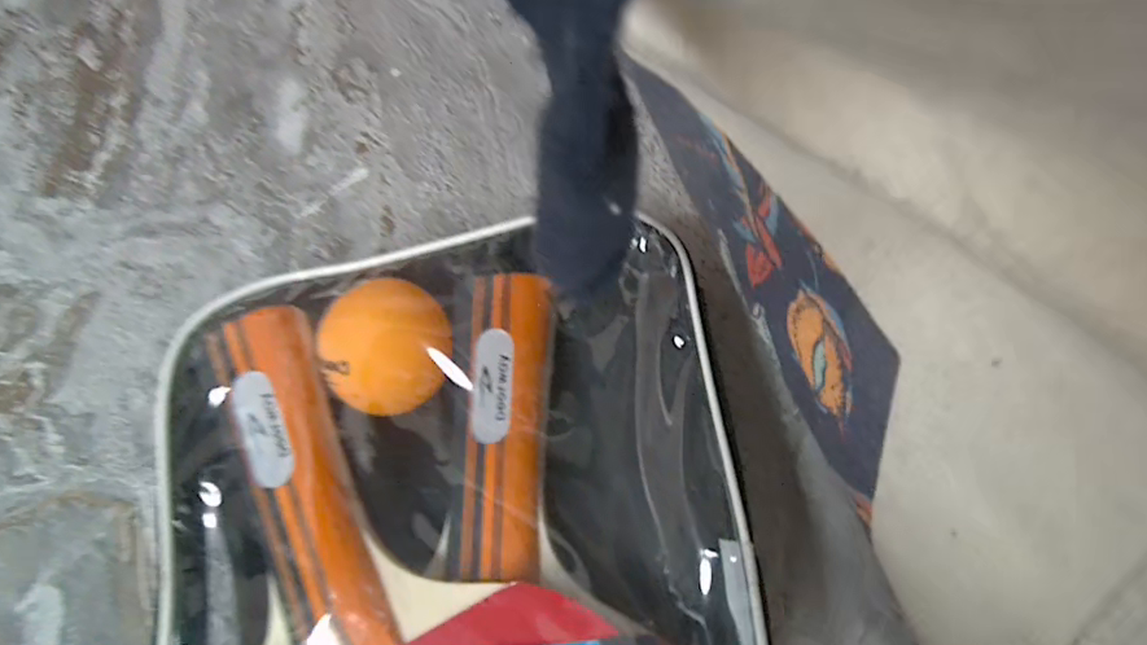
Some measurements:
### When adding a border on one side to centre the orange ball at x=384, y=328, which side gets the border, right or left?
left

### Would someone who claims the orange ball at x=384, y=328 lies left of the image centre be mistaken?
no

